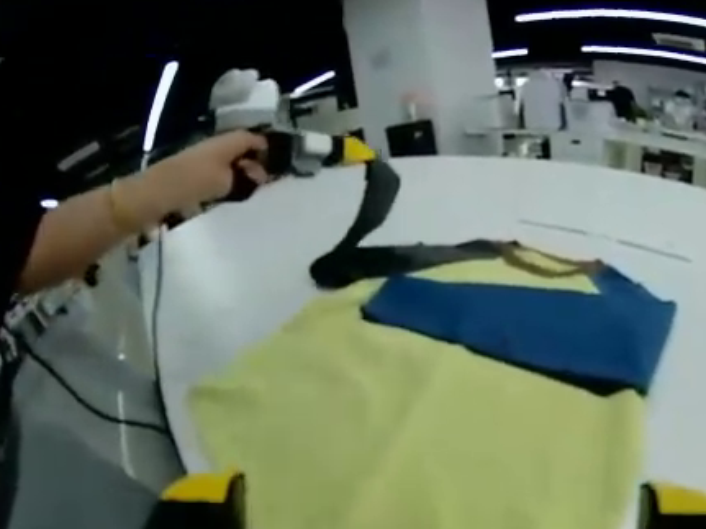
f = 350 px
Find which of pixel x=212, y=285 and pixel x=266, y=143 lies farther from the camera.
Measured from the camera, the farther of pixel x=212, y=285 and pixel x=266, y=143 is pixel x=212, y=285.
Tell me how far into the scene the garment at x=438, y=457 sits, measured from the camera. (in inches) Roughly is fine.
The estimated depth of the garment at x=438, y=457 from the camera is 7 inches.
Kindly provide the distance between the garment at x=438, y=457 and pixel x=212, y=285. (in inches) Roughly is fine.
From the garment at x=438, y=457 to pixel x=212, y=285 it is 21 inches.
is pixel x=692, y=231 more distant from the lens than pixel x=385, y=515
Write 1 for yes and 0 for no.
1
Can you tell how far pixel x=603, y=261 is from the camera (inches)? Roughly is fine.
The distance between the camera and pixel x=603, y=261 comes out to 14 inches.
Pixel x=210, y=387 vs pixel x=634, y=406: is the first one farther from the camera? Write 1 for yes and 0 for no.
1
